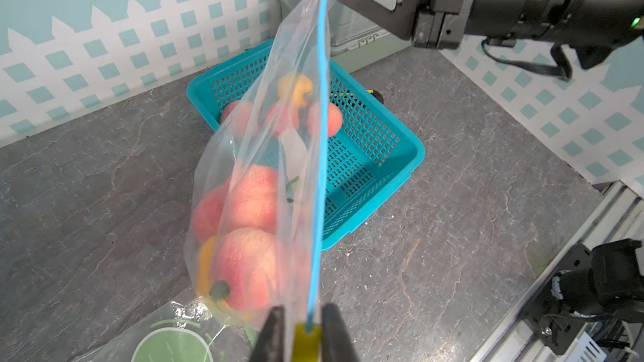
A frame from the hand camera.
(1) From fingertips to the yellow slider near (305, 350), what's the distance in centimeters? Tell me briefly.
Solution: Around 1.5 centimeters to the yellow slider near (305, 350).
